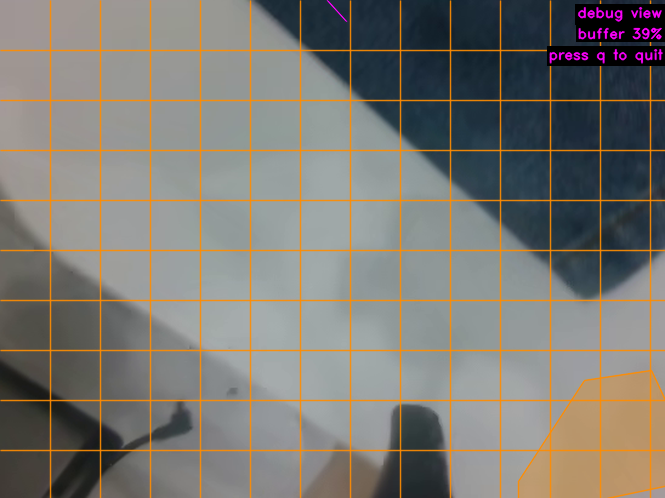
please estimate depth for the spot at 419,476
approx. 3.9 inches

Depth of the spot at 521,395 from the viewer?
approx. 9.4 inches

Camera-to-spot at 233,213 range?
approx. 9.0 inches

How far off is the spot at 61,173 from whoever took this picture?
approx. 9.1 inches

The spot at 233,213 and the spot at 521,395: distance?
approx. 4.3 inches

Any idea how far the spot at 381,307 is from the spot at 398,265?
approx. 0.6 inches

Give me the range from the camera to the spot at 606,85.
approx. 8.1 inches

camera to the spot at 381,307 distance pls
approx. 9.2 inches

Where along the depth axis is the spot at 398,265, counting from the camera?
approx. 9.0 inches

